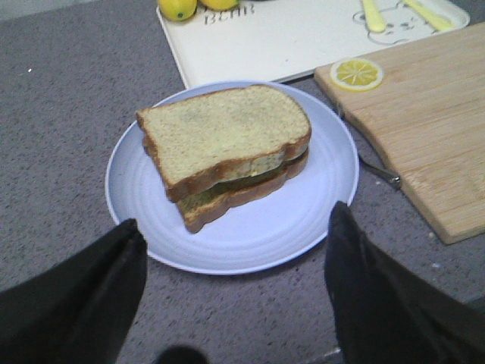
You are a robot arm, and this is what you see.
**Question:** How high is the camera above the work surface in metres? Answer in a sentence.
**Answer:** It's 0.281m up.

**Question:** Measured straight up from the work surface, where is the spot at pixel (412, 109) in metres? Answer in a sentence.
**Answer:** It's 0.017m up.

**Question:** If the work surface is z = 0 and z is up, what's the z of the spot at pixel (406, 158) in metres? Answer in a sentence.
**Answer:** It's 0.017m up.

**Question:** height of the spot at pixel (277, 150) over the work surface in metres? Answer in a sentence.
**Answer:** Its height is 0.054m.

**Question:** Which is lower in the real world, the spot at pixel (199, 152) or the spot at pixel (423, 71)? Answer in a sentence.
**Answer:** It's the spot at pixel (423, 71).

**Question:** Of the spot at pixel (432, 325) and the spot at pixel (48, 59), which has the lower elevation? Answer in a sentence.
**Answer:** It's the spot at pixel (48, 59).

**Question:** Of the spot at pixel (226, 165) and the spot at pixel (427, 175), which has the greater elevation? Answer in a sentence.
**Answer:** The spot at pixel (226, 165) is higher.

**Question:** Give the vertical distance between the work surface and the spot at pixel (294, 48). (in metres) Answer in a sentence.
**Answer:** It's 0.000m up.

